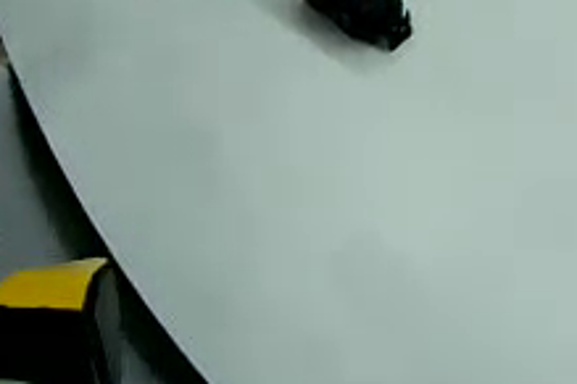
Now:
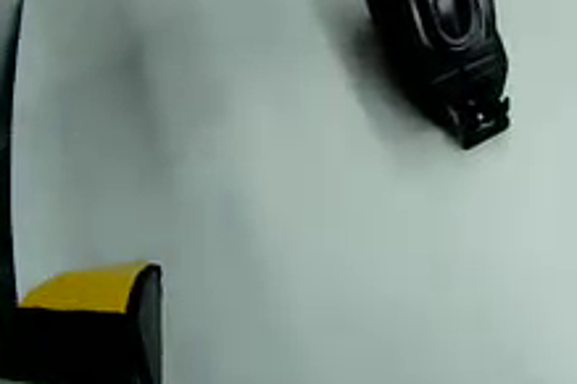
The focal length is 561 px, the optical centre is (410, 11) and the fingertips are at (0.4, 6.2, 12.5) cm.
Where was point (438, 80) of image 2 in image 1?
[366, 9]
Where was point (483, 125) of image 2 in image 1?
[396, 33]
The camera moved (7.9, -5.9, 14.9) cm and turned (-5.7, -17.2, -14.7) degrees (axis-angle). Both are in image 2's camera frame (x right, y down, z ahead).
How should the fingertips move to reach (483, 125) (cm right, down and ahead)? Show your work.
Match in image 1: (396, 33)
Lens distortion: small
Corrected for the turn = (396, 33) rotated by (5.7, 17.2, 14.7) degrees = (569, -5)
Disparity in y = -5 − 125 = -130 px
Pixels from centre = -5 − 11 = -16 px
Depth = (focal length × move down − pixels from centre × move ahead) / disparity = (561 × (-5.9) − (-16) × 14.9) / (-130) = (-3309.9 − (-238.4)) / (-130) = -3071.5 / (-130) = 23.6 cm
Right of the camera = (x − centre x) × depth / focal length = (483 − 410) × 23.6 / 561 = 3.1 cm
Down from the camera = (y − centre y) × depth / focal length = (125 − 11) × 23.6 / 561 = 4.8 cm
Offset = (right, down, depth) − fingertips = (3.1, 4.8, 23.6) − (0.4, 6.2, 12.5) = (2.7, -1.4, 11.1) cm
Between the fingers? no
